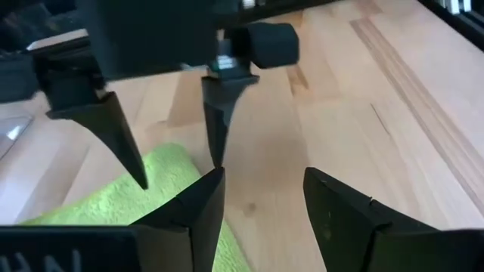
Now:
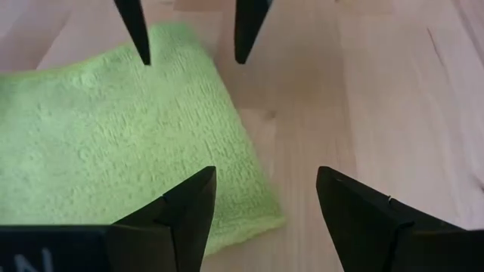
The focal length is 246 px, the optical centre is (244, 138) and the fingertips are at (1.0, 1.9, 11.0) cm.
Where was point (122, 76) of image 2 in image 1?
[130, 197]
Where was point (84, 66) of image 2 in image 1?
[100, 194]
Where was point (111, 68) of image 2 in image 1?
[121, 192]
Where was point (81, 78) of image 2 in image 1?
[98, 204]
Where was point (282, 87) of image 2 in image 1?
[258, 179]
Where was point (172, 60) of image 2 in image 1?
[166, 178]
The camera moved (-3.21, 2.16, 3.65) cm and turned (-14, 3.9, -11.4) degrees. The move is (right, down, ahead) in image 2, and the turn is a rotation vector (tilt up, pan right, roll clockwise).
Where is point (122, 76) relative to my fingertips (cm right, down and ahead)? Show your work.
Match in image 1: (130, 197)
Lens distortion: small
Corrected for the turn = (130, 197) rotated by (14, -3.9, 11.4) degrees = (107, 112)
Parallax in y = 112 - 76 = 36 px
Pixels from centre = 112 - 138 = -26 px
Depth = (focal length * move down - pixels from centre * move ahead) / parallax = (246 * 2.16 - (-26) * 3.65) / 36 = (531.36 - (-94.9)) / 36 = 626.26 / 36 = 17.4 cm
Right of the camera = (x - centre x) * depth / focal length = (122 - 244) * 17.4 / 246 = -8.6 cm
Down from the camera = (y - centre y) * depth / focal length = (76 - 138) * 17.4 / 246 = -4.4 cm
From the fingertips = (right, down, depth) - fingertips = (-8.6, -4.4, 17.4) - (1.0, 1.9, 11.0) = (-9.6, -6.3, 6.4) cm
Is that point where the fingertips would close? no
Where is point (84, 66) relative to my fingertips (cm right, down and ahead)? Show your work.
Match in image 1: (100, 194)
Lens distortion: small
Corrected for the turn = (100, 194) rotated by (14, -3.9, 11.4) degrees = (76, 102)
Parallax in y = 102 - 66 = 36 px
Pixels from centre = 102 - 138 = -36 px
Depth = (focal length * move down - pixels from centre * move ahead) / parallax = (246 * 2.16 - (-36) * 3.65) / 36 = (531.36 - (-131.4)) / 36 = 662.76 / 36 = 18.4 cm
Right of the camera ≈ -12.1 cm
Down from the camera ≈ -5.5 cm
From the fingertips = (right, down, depth) - fingertips = (-12.1, -5.5, 18.4) - (1.0, 1.9, 11.0) = (-13.1, -7.4, 7.4) cm
Is that point where the fingertips would close? no
